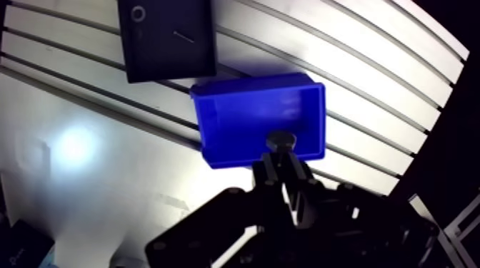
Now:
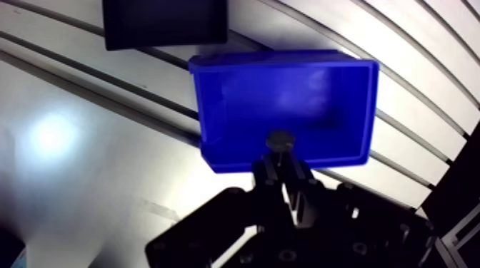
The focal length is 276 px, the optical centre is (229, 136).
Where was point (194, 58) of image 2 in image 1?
[194, 86]
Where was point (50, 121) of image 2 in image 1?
[81, 135]
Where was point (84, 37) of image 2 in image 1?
[107, 70]
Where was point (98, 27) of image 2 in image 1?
[119, 63]
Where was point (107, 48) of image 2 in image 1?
[128, 81]
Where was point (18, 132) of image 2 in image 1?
[53, 144]
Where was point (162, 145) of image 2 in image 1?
[171, 150]
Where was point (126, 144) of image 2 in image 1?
[144, 151]
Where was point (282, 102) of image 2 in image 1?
[262, 114]
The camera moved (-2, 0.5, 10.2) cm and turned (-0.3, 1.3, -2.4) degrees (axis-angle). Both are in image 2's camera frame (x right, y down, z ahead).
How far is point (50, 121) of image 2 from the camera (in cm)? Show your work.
Match in image 1: (81, 135)
Lens distortion: too large to triangulate
Estimated depth ≈ 31.0 cm
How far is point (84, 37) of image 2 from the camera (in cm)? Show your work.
Match in image 1: (107, 70)
Lens distortion: too large to triangulate
Estimated depth ≈ 27.3 cm
